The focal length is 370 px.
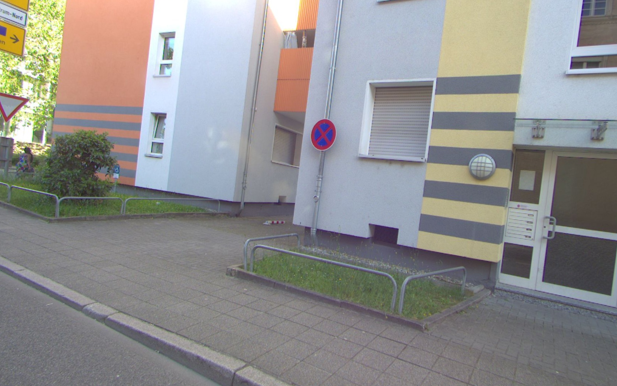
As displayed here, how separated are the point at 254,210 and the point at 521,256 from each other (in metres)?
9.20

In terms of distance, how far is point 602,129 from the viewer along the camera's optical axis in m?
4.92

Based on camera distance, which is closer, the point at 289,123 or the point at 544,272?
the point at 544,272

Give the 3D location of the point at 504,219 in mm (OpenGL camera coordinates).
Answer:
(2983, -391, -5555)

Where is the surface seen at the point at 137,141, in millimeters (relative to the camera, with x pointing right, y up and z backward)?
(-6297, 1838, -14148)

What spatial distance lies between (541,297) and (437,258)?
1.58m

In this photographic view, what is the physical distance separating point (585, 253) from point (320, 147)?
4.56 meters

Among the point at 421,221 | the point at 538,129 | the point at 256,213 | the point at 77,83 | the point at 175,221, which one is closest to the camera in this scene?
the point at 538,129

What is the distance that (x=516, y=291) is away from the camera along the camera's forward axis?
555 centimetres

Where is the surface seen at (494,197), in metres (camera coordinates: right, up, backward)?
(2.87, -0.06, -5.61)

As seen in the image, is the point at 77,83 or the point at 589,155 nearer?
the point at 589,155

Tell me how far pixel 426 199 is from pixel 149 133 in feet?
36.6

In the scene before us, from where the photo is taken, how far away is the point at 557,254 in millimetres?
5507

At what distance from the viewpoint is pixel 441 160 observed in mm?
6069

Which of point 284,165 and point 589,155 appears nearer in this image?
point 589,155

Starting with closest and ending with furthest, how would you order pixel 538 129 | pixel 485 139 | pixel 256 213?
pixel 538 129
pixel 485 139
pixel 256 213

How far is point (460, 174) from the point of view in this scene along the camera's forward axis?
233 inches

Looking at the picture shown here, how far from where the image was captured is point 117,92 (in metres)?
14.7

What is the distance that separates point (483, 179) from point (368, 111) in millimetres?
2390

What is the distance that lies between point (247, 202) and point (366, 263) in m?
6.73

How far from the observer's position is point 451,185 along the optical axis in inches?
235

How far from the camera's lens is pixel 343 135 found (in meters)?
7.08

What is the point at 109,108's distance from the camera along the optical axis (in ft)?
48.9
